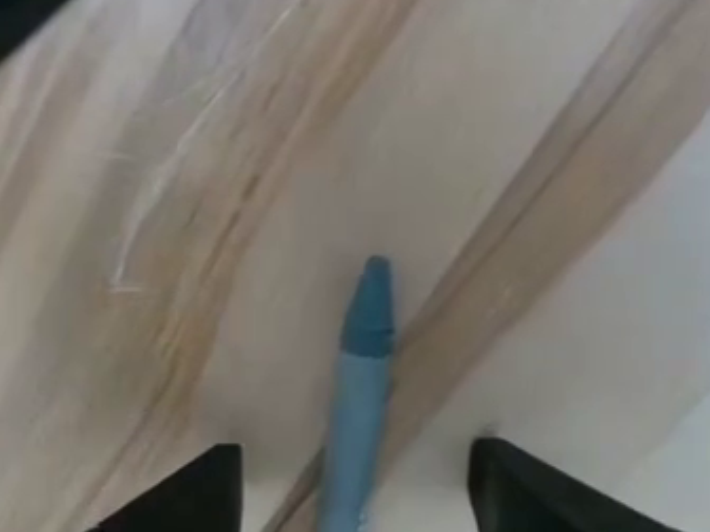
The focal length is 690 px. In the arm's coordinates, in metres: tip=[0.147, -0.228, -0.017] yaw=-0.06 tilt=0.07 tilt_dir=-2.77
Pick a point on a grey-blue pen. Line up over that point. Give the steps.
Grey-blue pen: pixel (368, 321)
Where the gripper would land: (363, 476)
Offset right in the picture ≈ 0.000 m
Offset up in the picture ≈ 0.028 m
Picture right, in the arm's axes = (cos(yaw), sin(yaw)) = (cos(-0.06), sin(-0.06)) = (0.998, -0.060)
Picture up, in the arm's axes = (-sin(yaw), cos(yaw)) = (0.060, 0.998)
Move = offset right · picture right + offset up · picture up = 0.000 · (0.998, -0.060) + 0.028 · (0.060, 0.998) = (0.002, 0.028) m
Target = tip + move = (0.147, -0.228) + (0.002, 0.028) = (0.149, -0.200) m
Distance to move = √(0.002² + 0.028²) = 0.028 m
Already lined up (within 0.02 m)? 0.028 ≥ 0.02, so no
